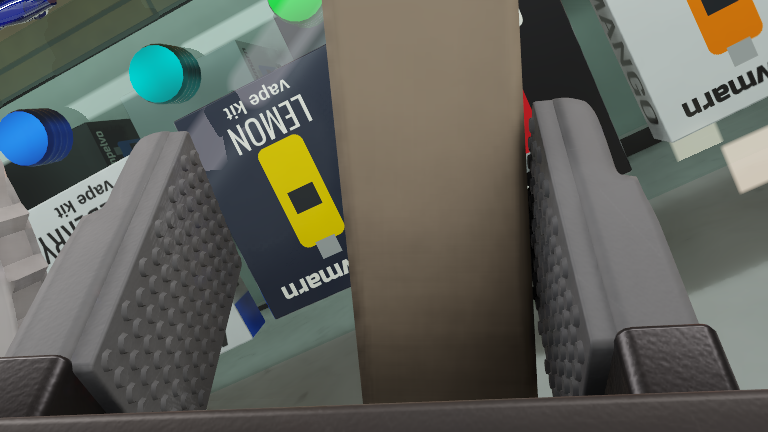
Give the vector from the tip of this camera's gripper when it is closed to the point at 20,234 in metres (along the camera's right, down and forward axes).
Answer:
(-0.088, 0.010, 0.032)

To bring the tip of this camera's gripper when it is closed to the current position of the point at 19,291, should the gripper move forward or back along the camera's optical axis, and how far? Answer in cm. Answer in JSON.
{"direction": "forward", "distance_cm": 2.7}

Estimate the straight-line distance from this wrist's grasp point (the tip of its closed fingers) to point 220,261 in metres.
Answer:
0.033

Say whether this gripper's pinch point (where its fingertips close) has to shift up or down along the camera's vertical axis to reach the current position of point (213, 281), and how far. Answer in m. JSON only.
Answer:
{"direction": "down", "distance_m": 0.018}

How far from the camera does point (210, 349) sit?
0.125m

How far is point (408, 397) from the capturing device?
0.407 feet

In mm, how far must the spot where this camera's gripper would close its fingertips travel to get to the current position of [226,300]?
37

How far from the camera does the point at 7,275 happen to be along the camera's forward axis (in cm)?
15.3

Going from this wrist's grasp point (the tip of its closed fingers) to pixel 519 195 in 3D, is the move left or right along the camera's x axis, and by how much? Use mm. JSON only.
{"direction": "right", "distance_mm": 27}

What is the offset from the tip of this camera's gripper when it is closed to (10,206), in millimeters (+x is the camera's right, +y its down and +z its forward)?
(-90, 3, 31)

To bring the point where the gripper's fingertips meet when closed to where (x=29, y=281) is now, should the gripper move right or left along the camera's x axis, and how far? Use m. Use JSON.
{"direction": "left", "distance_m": 0.085}

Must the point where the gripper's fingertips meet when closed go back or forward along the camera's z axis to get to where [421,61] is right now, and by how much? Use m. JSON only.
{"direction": "back", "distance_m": 0.019}

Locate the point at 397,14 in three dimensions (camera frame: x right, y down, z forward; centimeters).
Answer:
(0.2, -3.4, 11.1)

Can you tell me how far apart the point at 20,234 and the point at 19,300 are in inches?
0.66

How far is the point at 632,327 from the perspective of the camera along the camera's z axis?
0.077 meters

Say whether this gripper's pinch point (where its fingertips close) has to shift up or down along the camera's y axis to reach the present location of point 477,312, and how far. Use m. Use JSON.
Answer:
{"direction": "down", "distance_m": 0.023}

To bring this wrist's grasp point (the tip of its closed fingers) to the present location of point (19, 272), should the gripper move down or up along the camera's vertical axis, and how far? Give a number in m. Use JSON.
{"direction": "down", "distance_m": 0.019}

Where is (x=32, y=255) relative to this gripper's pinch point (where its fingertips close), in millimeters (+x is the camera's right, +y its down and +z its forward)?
(-87, 15, 34)
